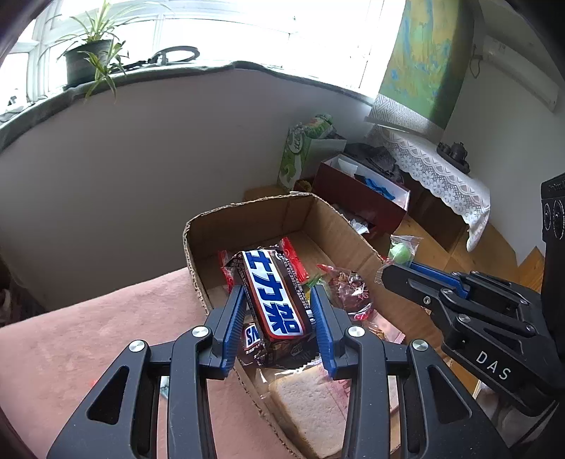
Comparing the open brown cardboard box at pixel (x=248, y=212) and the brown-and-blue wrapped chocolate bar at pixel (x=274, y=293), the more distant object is the open brown cardboard box.
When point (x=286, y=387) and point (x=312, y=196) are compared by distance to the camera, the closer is point (x=286, y=387).
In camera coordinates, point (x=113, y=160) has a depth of 41.5 cm.
